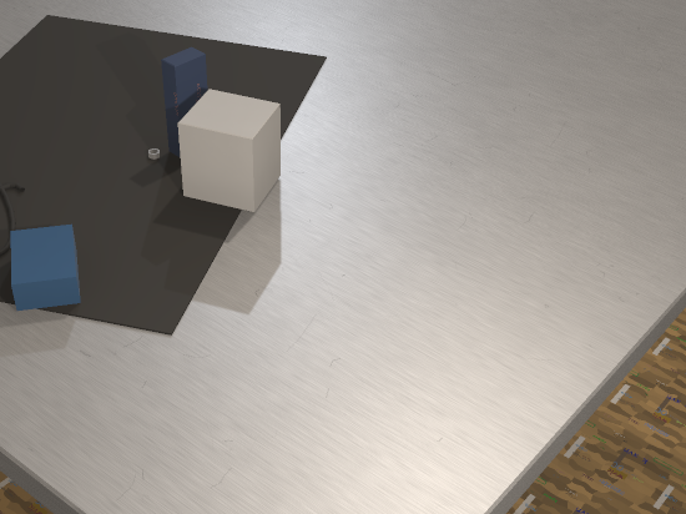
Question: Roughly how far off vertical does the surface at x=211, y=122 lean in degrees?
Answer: 88°

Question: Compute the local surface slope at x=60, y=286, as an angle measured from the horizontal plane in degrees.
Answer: 90°

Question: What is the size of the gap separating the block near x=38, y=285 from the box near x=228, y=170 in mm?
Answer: 108 mm

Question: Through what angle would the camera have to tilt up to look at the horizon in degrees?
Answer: 38°

